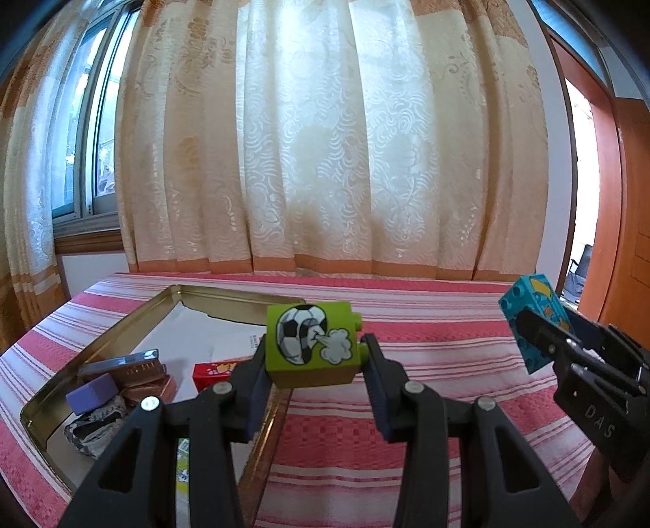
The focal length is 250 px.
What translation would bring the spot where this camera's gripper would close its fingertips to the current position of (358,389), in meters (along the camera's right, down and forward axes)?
(0.040, 0.075, 0.094)

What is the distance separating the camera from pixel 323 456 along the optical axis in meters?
0.15

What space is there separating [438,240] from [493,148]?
264 mm

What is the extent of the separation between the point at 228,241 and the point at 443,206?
0.46 metres

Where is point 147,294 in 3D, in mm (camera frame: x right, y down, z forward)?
(-325, 32, 393)

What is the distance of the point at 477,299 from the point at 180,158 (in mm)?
661

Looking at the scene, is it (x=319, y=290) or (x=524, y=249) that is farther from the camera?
(x=524, y=249)

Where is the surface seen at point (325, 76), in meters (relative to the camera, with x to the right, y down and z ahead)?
(0.014, -0.381, 0.356)

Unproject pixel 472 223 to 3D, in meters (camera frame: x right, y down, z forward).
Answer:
(0.347, -0.122, 0.469)

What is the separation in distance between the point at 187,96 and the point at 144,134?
121 mm

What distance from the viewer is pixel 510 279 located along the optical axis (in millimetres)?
524

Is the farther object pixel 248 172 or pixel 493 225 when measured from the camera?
pixel 493 225

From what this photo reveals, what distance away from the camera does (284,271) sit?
1.663 feet

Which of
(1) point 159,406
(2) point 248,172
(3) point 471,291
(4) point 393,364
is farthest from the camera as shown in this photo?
(3) point 471,291

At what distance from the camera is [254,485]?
0.10 m

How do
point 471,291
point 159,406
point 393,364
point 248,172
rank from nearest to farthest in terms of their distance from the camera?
point 159,406 < point 393,364 < point 248,172 < point 471,291

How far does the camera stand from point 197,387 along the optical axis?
0.586 feet

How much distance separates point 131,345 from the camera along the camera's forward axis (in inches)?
8.81

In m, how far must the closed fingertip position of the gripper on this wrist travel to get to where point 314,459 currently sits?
0.10

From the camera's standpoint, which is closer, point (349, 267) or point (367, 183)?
point (367, 183)

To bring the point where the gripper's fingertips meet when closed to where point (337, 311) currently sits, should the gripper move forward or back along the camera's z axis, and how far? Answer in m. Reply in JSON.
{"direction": "back", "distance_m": 0.022}

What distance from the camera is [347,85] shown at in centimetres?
35.3

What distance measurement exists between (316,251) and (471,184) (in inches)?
14.65

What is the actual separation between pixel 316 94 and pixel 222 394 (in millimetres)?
501

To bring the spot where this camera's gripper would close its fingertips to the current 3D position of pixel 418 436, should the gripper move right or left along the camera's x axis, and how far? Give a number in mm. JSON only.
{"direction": "right", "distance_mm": 28}

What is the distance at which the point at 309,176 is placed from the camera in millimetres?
454

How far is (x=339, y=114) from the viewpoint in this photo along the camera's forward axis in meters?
0.38
